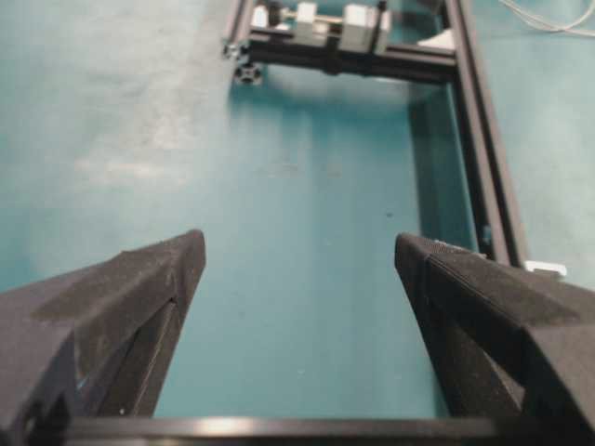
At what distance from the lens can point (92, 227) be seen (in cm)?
34.1

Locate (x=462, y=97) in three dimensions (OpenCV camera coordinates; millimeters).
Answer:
(120, -83, 404)

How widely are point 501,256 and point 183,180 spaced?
0.632 feet

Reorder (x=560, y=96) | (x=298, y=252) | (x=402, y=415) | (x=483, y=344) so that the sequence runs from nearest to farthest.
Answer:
(x=483, y=344) < (x=402, y=415) < (x=298, y=252) < (x=560, y=96)

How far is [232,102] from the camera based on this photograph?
425 millimetres

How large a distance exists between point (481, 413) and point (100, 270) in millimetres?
85

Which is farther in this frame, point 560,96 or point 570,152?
point 560,96

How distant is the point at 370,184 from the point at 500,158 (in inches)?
3.19

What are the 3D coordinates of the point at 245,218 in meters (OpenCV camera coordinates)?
(-0.025, 0.000, 0.356)

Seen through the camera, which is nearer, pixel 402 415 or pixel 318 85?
pixel 402 415

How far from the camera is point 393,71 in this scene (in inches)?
16.99

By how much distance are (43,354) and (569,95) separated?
0.475 m

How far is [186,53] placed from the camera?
1.510 ft

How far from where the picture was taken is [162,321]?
5.52 inches

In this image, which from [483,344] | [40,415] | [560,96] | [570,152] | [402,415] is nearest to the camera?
[40,415]

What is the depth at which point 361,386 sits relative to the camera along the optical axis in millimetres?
292

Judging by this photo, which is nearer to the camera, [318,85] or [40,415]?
[40,415]

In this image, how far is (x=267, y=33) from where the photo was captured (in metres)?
0.429

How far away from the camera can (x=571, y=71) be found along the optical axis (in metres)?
0.491

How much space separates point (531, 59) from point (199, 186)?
12.26 inches

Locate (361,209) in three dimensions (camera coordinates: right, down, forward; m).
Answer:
(0.046, -0.006, 0.369)

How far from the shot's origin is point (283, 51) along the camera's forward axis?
0.427m
